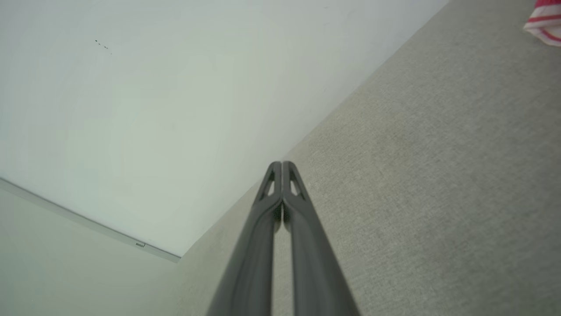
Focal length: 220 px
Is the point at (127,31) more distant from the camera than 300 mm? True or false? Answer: True
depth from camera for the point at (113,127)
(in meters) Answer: 0.623 m
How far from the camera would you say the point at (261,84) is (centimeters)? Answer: 58.1 cm
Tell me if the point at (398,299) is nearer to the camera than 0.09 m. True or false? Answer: False
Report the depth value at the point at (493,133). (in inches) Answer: 6.3 in
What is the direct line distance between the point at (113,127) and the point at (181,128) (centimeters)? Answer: 20.4 cm
